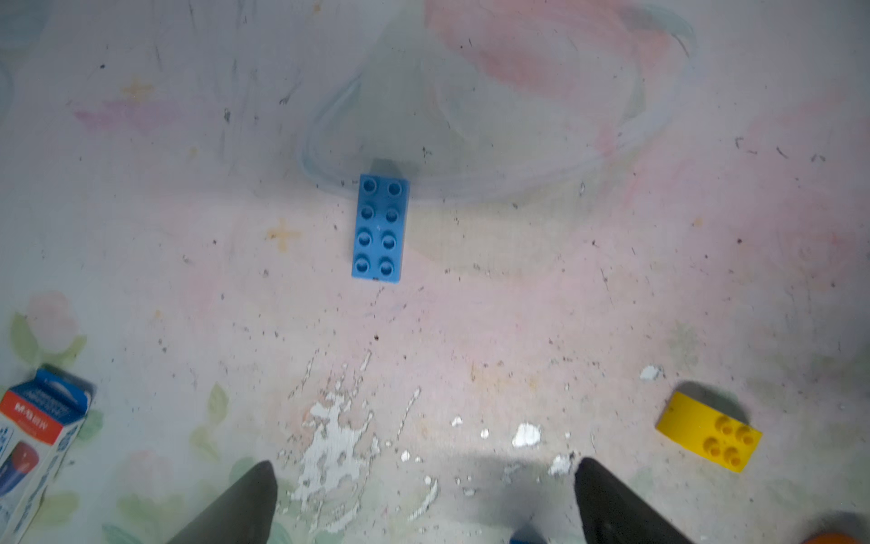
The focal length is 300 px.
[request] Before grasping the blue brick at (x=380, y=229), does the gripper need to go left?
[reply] yes
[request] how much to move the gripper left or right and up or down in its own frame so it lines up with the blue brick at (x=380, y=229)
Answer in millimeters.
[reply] left: 30 mm and up: 31 mm
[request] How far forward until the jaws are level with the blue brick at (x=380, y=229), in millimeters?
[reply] roughly 135 mm
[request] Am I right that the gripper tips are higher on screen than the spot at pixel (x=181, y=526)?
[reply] yes
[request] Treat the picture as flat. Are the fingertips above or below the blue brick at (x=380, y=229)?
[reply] below
